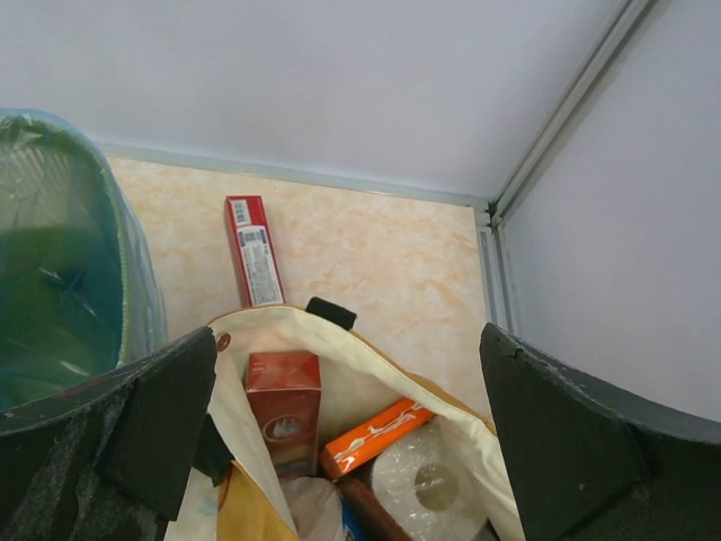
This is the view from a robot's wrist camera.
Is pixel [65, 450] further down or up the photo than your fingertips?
down

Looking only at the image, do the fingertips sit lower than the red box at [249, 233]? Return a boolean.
true

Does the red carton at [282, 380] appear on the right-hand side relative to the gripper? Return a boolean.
false

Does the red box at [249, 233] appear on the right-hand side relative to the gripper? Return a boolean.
false

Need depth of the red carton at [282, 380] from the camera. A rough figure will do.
33 cm

